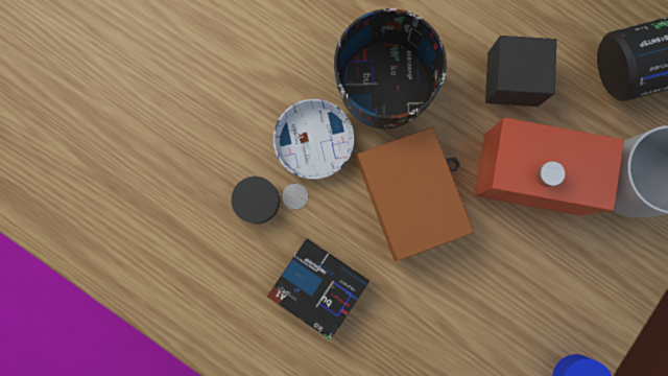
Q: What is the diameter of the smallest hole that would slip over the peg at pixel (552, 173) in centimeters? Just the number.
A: 2.0
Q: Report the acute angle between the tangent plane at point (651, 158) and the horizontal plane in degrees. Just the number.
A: 0
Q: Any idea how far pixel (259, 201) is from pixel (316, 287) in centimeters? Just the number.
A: 9.8
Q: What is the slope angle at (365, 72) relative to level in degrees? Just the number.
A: 0
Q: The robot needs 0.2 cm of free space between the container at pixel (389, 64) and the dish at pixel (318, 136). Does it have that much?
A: yep
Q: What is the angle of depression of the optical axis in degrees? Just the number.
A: 84
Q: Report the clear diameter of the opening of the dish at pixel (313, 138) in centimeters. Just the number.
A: 7.4
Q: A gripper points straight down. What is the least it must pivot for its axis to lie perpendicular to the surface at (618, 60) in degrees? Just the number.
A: 90
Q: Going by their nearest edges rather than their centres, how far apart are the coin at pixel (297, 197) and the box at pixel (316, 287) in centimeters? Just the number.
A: 3.0
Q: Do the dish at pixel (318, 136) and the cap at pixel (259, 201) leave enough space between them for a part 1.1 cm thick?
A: yep
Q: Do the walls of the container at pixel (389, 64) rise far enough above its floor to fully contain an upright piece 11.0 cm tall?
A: nope
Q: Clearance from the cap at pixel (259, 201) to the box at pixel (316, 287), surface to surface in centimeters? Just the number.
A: 3.9
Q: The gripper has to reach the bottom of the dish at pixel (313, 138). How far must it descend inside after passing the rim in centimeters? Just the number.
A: 1.4
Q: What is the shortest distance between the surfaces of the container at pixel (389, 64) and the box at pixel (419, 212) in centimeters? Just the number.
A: 1.3
